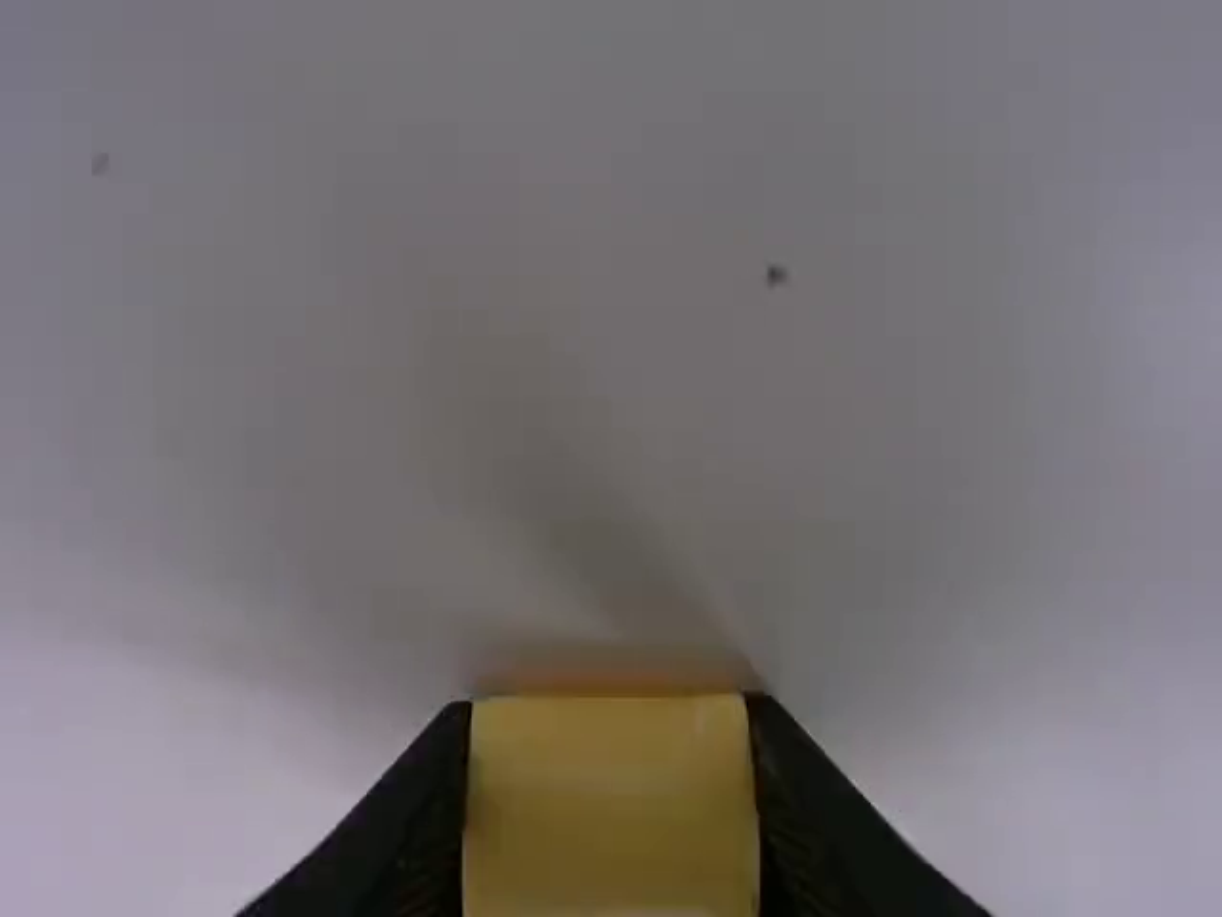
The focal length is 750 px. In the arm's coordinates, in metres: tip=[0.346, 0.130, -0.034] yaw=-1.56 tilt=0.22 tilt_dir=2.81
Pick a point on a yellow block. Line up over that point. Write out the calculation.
Yellow block: at (611, 812)
Where the gripper would land: (618, 741)
Gap right in the image ≈ 0.000 m
Gap up in the image ≈ 0.006 m, after correcting for the viewing angle (in raw pixels, the point is below the landing spot)
Image right, in the arm's axes = (cos(yaw), sin(yaw)) = (cos(-1.56), sin(-1.56)) = (0.011, -1.000)
Image up, in the arm's axes = (-sin(yaw), cos(yaw)) = (1.000, 0.011)
Move = gap right * image right + gap up * image up = 0.000 * (0.011, -1.000) + 0.006 * (1.000, 0.011) = (0.006, 0.000) m
Target = tip + move = (0.346, 0.130) + (0.006, 0.000) = (0.352, 0.130) m
Distance to move = sqrt(0.006^2 + 0.000^2) = 0.006 m
Lined up already (within 0.02 m)? 0.006 < 0.02, so yes
